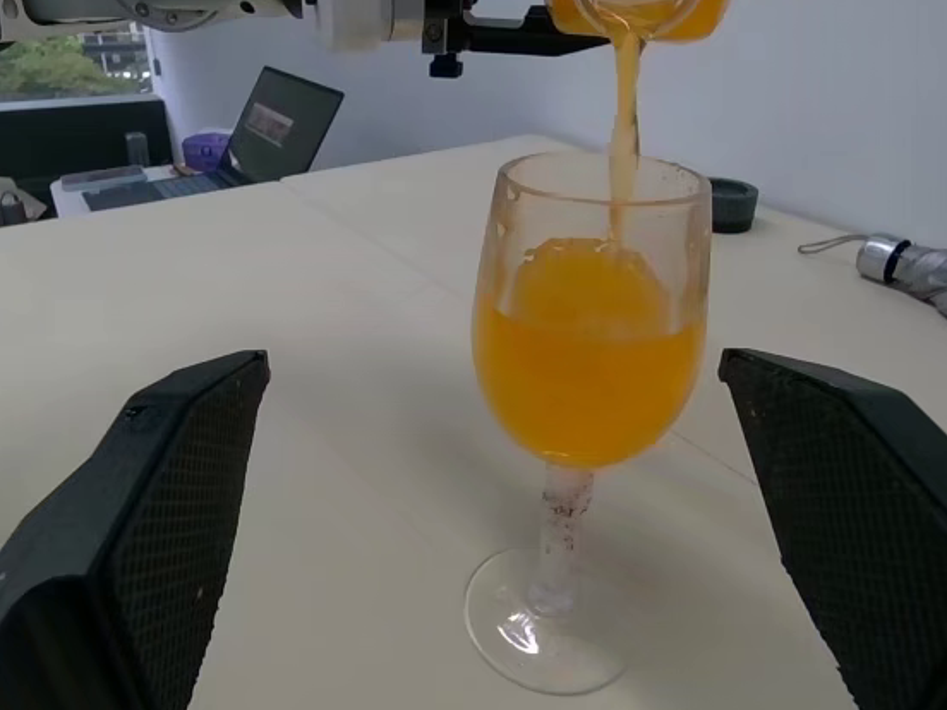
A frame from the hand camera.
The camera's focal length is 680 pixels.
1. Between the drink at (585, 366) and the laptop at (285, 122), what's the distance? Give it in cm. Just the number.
109.3
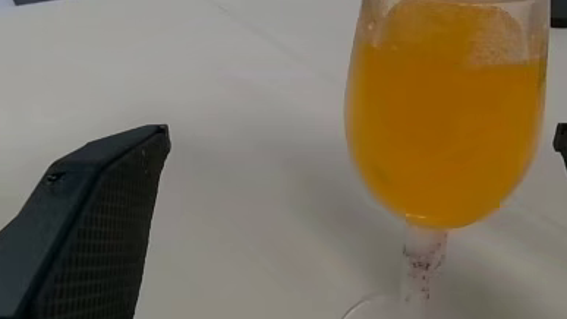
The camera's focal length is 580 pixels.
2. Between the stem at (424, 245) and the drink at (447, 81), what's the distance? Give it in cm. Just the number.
8.3
